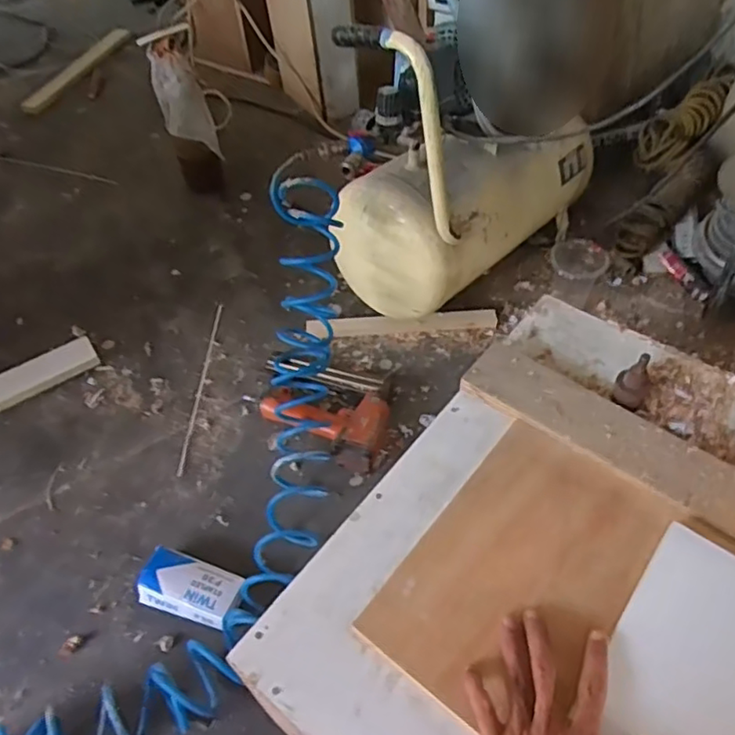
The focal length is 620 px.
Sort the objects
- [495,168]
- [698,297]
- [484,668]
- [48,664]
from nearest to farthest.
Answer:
1. [484,668]
2. [48,664]
3. [495,168]
4. [698,297]

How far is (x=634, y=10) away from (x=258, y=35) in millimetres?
809

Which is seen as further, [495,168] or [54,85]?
[54,85]

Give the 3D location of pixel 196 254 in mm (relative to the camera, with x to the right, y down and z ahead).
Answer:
(-326, -215, 1189)

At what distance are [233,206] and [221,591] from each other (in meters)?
0.78

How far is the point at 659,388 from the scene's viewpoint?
691mm

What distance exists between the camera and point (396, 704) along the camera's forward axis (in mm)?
510

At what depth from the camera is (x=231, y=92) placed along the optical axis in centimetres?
146.1

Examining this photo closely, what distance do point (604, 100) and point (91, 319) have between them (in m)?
1.04

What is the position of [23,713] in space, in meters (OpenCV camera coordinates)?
(-0.401, 0.404, 0.730)

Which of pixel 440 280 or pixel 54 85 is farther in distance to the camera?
pixel 54 85

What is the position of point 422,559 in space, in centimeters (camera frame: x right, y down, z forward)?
(5.1, 17.7, 57.8)

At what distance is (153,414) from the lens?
964 millimetres

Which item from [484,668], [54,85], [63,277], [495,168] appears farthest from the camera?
[54,85]

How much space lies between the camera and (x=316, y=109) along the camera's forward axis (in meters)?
1.41

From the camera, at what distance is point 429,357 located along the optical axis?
3.384 ft

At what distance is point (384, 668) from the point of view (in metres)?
0.53

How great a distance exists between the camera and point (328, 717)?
0.51m

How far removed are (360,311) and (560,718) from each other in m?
0.76

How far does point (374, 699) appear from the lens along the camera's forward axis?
512mm

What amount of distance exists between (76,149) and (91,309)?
1.623 feet

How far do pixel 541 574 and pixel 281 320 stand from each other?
0.67 meters

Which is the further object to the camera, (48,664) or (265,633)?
(48,664)
